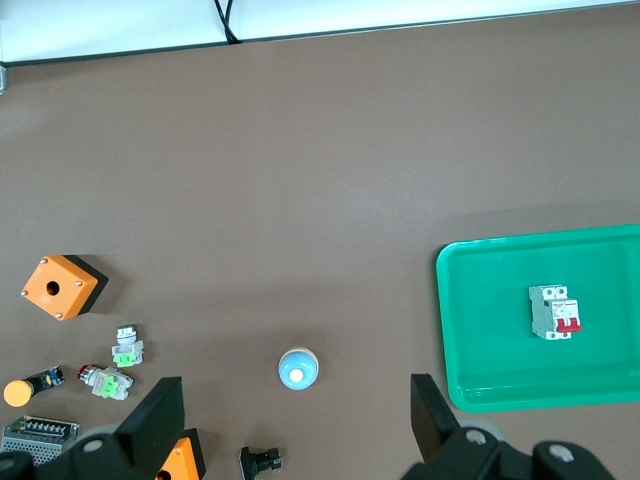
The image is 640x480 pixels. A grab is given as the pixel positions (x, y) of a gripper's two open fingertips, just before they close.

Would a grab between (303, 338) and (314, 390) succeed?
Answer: Yes

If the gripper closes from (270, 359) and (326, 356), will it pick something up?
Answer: Yes

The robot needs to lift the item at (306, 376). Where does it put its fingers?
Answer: [[275, 357], [322, 374]]

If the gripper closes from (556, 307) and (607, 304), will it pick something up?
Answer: No

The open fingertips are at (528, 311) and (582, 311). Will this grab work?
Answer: Yes

